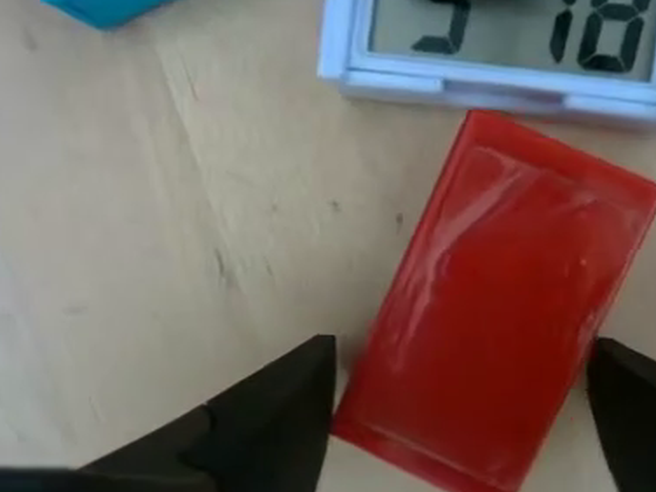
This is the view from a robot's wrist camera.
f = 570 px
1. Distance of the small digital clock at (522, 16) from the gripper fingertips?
0.062 m
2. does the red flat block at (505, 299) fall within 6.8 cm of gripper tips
yes
